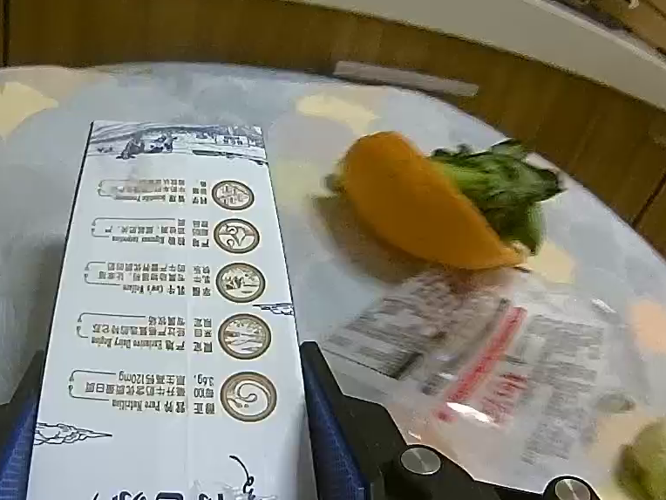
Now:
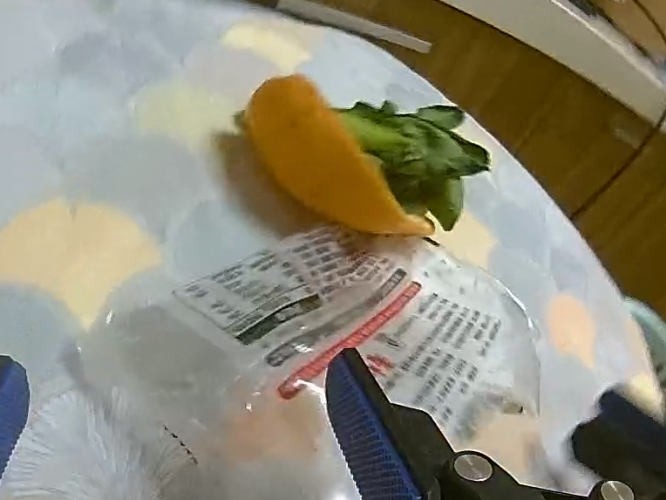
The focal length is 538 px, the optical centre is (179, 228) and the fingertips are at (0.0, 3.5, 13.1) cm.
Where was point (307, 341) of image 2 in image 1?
[450, 370]
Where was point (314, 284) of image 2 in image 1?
[438, 321]
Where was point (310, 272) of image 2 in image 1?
[432, 311]
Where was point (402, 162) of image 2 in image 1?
[487, 198]
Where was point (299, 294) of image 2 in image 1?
[430, 331]
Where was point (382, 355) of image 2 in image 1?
[514, 373]
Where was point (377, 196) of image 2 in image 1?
[477, 232]
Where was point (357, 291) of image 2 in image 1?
[473, 322]
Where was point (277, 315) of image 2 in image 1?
[419, 351]
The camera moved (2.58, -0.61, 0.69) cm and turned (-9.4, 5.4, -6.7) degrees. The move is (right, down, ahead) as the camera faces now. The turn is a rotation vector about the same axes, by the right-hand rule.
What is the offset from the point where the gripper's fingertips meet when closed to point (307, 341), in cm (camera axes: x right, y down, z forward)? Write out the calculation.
Same point in image 1: (450, 370)
Lens distortion: too large to triangulate
Depth ≈ 16.9 cm
Right of the camera ≈ 4.2 cm
Down from the camera ≈ 3.7 cm
From the fingertips = (right, down, depth) - fingertips = (4.2, 3.7, 16.9) - (0.0, 3.5, 13.1) = (4.2, 0.2, 3.8) cm
If I closed now, would that point be between the fingertips? no
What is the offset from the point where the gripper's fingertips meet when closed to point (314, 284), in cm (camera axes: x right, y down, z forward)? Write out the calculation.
Same point in image 1: (438, 321)
Lens distortion: too large to triangulate
Depth ≈ 18.8 cm
Right of the camera ≈ 4.9 cm
Down from the camera ≈ 2.0 cm
From the fingertips = (right, down, depth) - fingertips = (4.9, 2.0, 18.8) - (0.0, 3.5, 13.1) = (4.9, -1.5, 5.7) cm
If I closed now, would that point be between the fingertips? no
